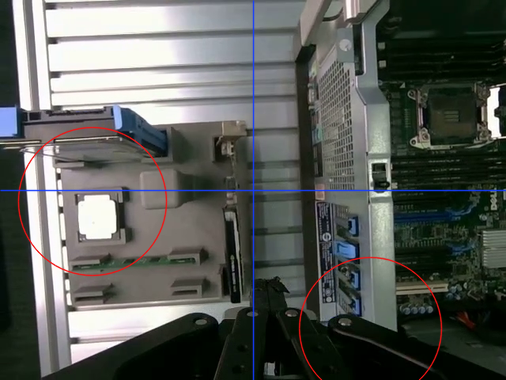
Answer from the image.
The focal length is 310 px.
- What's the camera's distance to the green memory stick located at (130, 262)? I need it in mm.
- about 353mm
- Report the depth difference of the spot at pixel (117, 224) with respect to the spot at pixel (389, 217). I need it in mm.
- about 143mm
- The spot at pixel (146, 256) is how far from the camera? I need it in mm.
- about 369mm
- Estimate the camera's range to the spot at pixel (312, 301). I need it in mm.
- about 367mm
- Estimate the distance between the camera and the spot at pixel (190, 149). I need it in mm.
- about 370mm
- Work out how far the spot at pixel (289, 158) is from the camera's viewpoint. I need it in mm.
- about 377mm
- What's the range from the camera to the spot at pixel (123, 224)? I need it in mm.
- about 365mm
